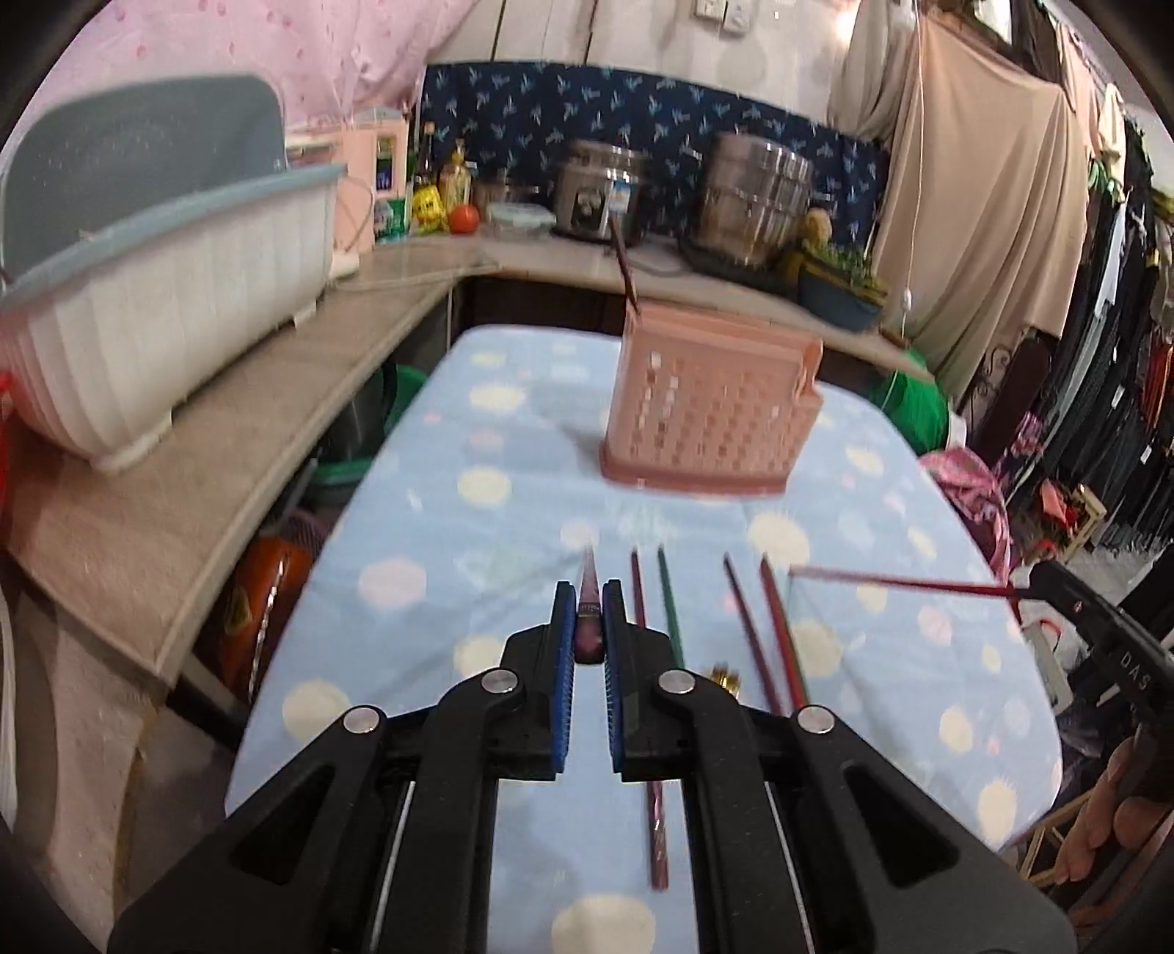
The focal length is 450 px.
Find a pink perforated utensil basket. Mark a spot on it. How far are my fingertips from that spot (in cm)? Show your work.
Where the fingertips would meet: pixel (587, 592), depth: about 13.1 cm
Pink perforated utensil basket: pixel (715, 398), depth: about 34.0 cm
Ahead = object depth - fingertip depth = 34.0 - 13.1 = 20.9 cm
Right of the fingertips: about 10.0 cm
Down from the fingertips: about -9.5 cm
Straight-line distance = sqrt(ahead^2 + right^2 + down^2) = sqrt(20.9^2 + 10.0^2 + (-9.5)^2) = 25.0 cm
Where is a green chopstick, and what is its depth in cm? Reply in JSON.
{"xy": [666, 588], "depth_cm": 31.4}
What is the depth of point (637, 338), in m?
0.32
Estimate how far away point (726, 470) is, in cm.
38.7
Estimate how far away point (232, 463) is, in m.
0.24
